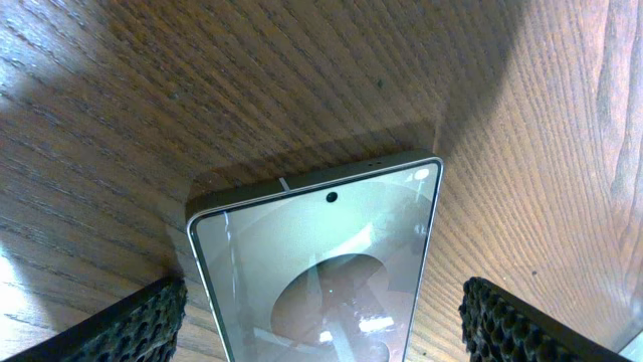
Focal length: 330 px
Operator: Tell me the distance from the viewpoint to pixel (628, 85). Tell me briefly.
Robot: About 151 millimetres from the camera.
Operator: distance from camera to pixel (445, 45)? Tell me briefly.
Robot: 97 millimetres or so.
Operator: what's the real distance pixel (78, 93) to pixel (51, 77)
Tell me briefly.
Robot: About 5 millimetres.
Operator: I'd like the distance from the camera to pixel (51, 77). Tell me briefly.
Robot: Somewhere near 62 millimetres.
